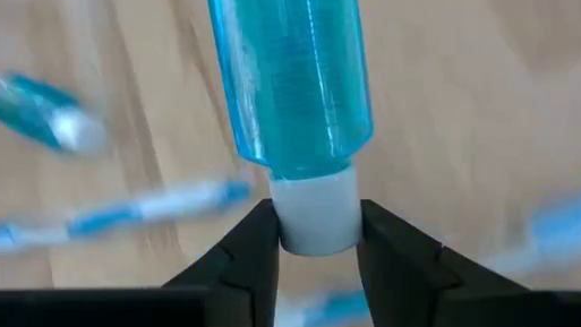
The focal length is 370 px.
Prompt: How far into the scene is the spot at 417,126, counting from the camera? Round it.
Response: roughly 7 inches

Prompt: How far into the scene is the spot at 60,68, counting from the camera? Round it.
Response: roughly 10 inches

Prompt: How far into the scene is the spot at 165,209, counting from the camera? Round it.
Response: roughly 8 inches

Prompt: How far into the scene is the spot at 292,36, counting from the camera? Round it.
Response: roughly 3 inches

